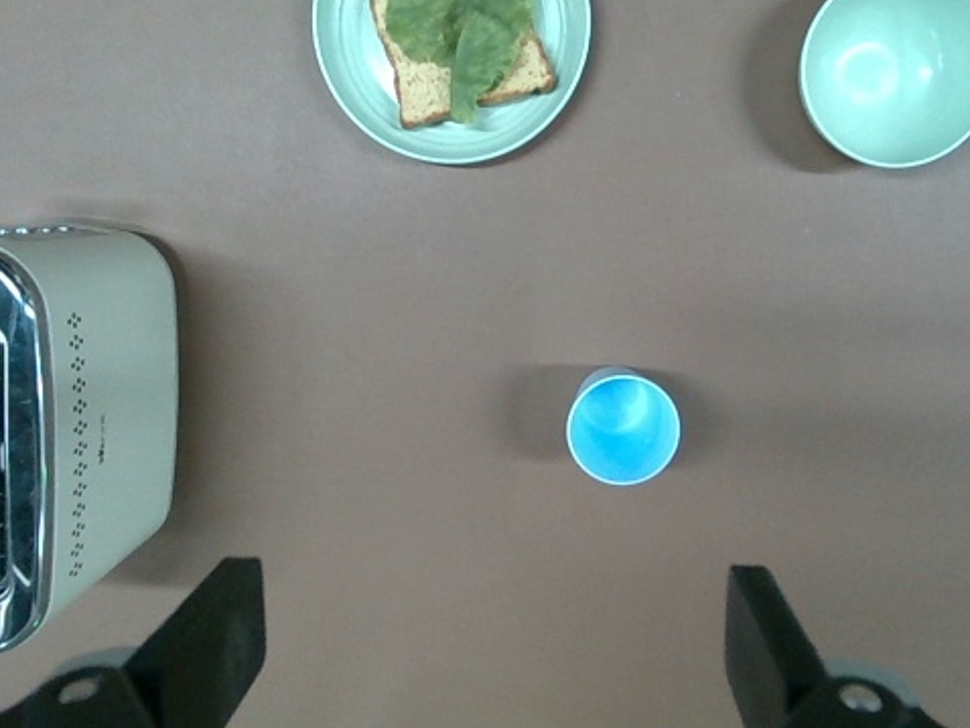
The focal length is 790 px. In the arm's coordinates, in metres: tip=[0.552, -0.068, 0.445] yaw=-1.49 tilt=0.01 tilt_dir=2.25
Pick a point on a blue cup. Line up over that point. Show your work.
Blue cup: pixel (624, 422)
Where the gripper would land: (540, 335)
Offset right in the picture ~ 0.064 m
Offset up in the picture ~ -0.067 m
Picture right, in the arm's axes = (cos(yaw), sin(yaw)) = (cos(-1.49), sin(-1.49)) = (0.081, -0.997)
Picture up, in the arm's axes = (-sin(yaw), cos(yaw)) = (0.997, 0.081)
Move = offset right * picture right + offset up * picture up = 0.064 * (0.081, -0.997) + (-0.067) * (0.997, 0.081) = (-0.062, -0.069) m
New position = tip + move = (0.552, -0.068) + (-0.062, -0.069) = (0.490, -0.137) m
Distance to move = sqrt((-0.062)**2 + (-0.069)**2) = 0.093 m
Lined up before the move (within 0.02 m)? 0.093 >= 0.02, so no
